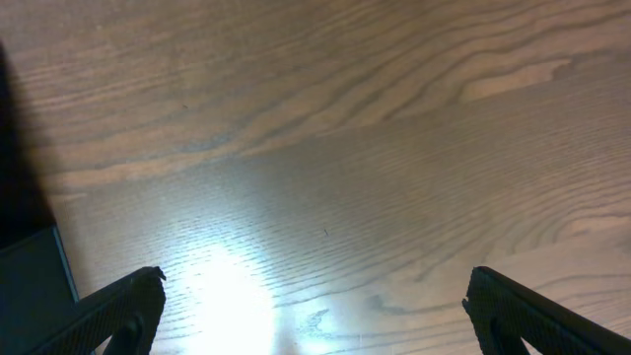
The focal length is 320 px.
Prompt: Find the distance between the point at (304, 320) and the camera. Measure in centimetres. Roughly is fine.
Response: The depth of the point at (304, 320) is 34 centimetres.

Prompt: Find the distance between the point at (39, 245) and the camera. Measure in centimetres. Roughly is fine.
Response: The depth of the point at (39, 245) is 28 centimetres.

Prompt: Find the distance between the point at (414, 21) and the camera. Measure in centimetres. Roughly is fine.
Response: The depth of the point at (414, 21) is 29 centimetres.

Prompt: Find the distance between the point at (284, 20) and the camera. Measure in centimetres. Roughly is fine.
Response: The depth of the point at (284, 20) is 28 centimetres.

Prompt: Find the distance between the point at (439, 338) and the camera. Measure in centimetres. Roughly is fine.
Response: The depth of the point at (439, 338) is 37 centimetres.

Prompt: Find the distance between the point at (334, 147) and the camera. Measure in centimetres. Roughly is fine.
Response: The depth of the point at (334, 147) is 31 centimetres.

